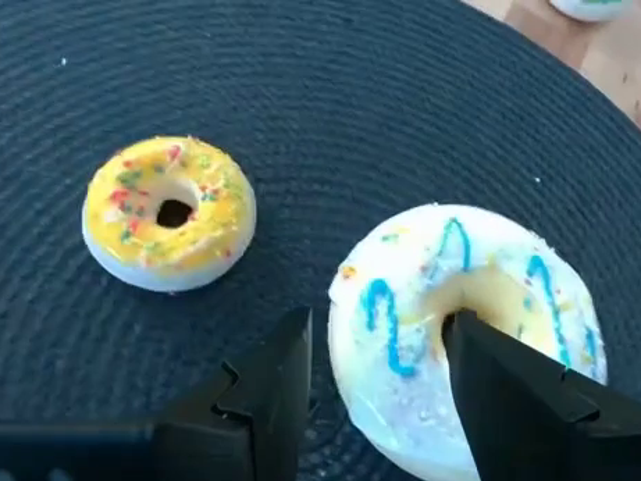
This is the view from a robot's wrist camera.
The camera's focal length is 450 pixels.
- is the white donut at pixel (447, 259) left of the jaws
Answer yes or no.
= No
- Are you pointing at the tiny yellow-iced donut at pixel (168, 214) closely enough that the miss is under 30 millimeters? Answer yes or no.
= No
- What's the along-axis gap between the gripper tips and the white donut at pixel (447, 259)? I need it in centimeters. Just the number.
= 0.9
